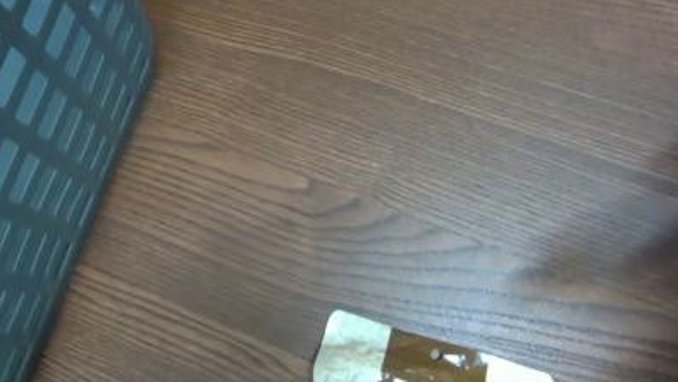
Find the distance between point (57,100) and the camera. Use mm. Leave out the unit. 288
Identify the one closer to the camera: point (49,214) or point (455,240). point (49,214)
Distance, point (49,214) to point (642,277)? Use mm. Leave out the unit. 397
